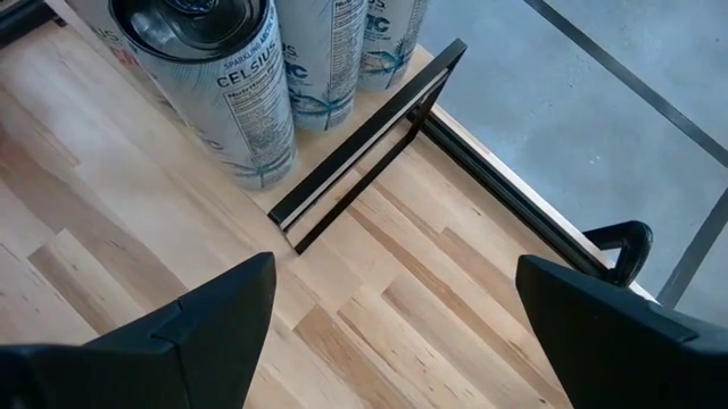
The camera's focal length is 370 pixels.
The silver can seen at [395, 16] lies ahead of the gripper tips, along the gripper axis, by 14.8 cm.
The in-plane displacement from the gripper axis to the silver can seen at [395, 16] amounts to 0.3 cm to the right and 8.4 cm up.
